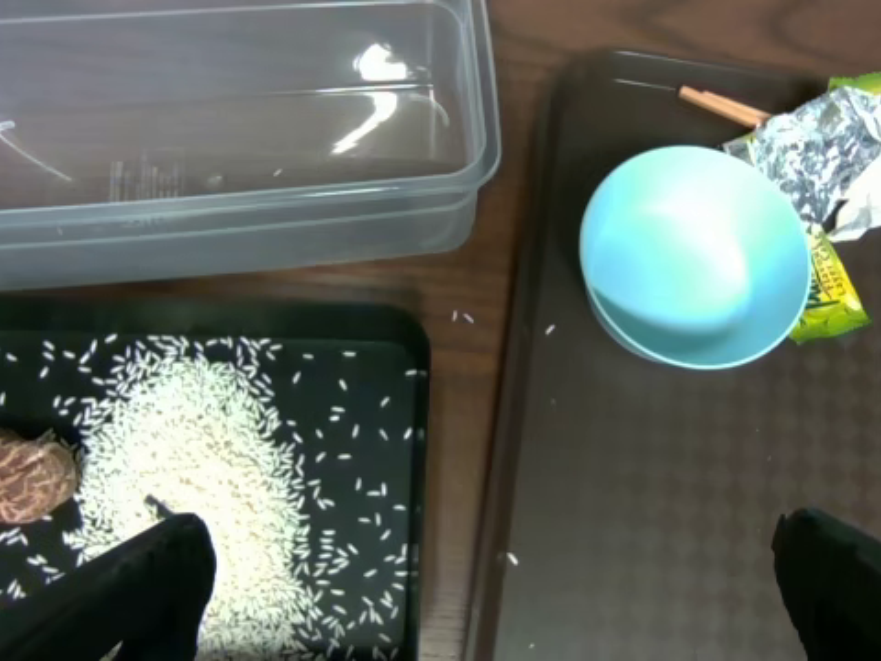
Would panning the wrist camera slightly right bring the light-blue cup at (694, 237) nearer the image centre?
yes
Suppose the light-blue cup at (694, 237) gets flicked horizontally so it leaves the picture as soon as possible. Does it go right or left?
right
